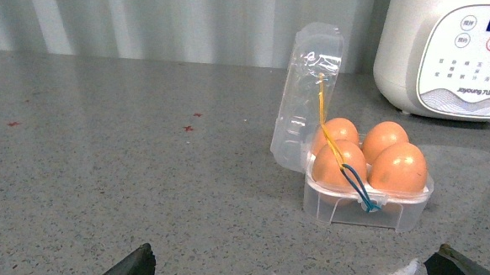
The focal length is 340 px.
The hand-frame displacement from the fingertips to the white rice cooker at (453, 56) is 228 mm to the right, 2 mm up and 358 mm forward.
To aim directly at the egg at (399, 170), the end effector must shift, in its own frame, down.
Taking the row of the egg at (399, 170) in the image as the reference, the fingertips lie below it.
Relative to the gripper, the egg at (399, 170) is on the right.
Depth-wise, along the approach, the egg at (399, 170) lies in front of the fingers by 142 mm.
